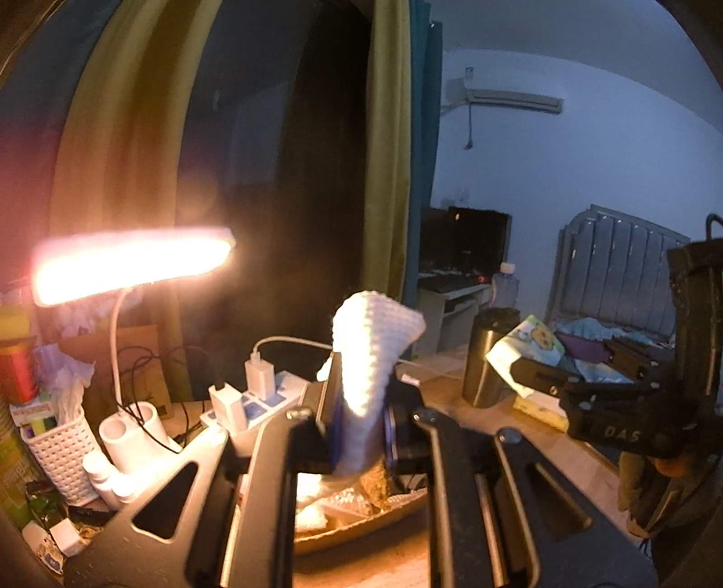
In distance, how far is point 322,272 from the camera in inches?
37.16

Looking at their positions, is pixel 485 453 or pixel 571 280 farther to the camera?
pixel 571 280

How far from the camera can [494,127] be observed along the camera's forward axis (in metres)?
1.702

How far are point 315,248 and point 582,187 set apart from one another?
1.988 meters

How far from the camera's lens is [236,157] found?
684 millimetres

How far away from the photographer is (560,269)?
164.7 cm

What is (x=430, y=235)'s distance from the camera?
1625mm

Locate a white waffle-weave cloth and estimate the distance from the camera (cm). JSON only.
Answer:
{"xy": [371, 358], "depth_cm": 9.8}

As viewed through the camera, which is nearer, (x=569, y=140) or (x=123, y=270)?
(x=123, y=270)

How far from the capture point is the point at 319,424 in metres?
0.076

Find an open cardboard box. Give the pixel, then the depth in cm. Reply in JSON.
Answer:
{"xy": [362, 529], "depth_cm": 18.4}

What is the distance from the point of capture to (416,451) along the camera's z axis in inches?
2.59

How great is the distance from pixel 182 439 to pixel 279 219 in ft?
2.224

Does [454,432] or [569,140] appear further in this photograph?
[569,140]

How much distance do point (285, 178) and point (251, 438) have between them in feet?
2.893

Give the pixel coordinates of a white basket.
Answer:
[59,448]

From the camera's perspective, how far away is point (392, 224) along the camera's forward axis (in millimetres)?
934

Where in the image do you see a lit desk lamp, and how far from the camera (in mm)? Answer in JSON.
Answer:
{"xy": [131, 267], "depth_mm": 121}

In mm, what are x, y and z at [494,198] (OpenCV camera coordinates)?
(1010, -702, 1824)

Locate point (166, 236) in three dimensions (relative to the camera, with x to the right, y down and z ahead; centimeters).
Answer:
(-11.7, -3.4, 13.6)

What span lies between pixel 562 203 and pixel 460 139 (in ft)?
3.071
